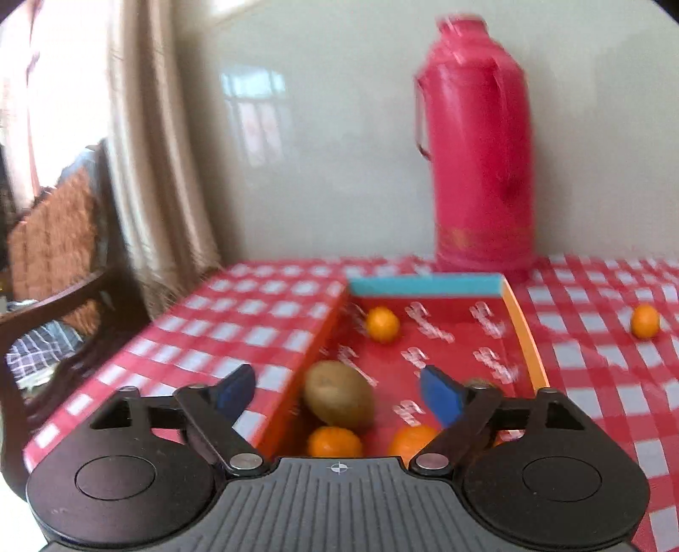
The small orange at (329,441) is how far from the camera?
7.2 inches.
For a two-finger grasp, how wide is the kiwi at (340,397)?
2.0 inches.
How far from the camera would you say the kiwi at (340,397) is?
7.8 inches.
